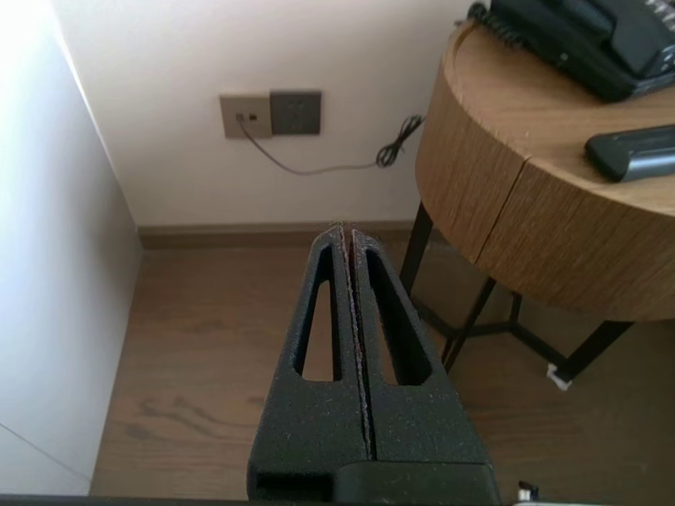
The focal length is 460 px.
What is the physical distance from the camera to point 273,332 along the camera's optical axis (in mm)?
955

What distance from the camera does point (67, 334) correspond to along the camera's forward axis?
2.248 ft

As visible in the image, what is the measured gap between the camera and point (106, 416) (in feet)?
2.713

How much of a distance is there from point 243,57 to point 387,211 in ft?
1.494

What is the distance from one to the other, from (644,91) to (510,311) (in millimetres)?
600

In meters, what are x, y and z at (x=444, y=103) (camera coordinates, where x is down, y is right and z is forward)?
(-0.163, 0.115, 0.513)

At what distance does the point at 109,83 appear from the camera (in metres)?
0.732

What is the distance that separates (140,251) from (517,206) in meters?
0.840

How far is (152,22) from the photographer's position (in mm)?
665

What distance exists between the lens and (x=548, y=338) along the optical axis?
1000mm

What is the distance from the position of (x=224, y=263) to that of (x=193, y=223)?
0.374 ft

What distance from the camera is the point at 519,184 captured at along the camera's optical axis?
44.4 centimetres

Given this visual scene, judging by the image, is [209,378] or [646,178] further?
[209,378]

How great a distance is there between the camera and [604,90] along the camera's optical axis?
488 millimetres

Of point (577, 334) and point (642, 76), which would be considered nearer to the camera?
point (642, 76)

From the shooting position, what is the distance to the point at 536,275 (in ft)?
1.615

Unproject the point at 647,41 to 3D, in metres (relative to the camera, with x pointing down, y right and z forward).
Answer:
(-0.203, 0.295, 0.459)

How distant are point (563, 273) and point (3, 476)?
0.681m

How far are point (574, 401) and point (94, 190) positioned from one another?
0.966 meters

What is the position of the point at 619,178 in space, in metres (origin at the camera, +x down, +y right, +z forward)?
(-0.064, 0.241, 0.410)

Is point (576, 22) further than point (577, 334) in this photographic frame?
No
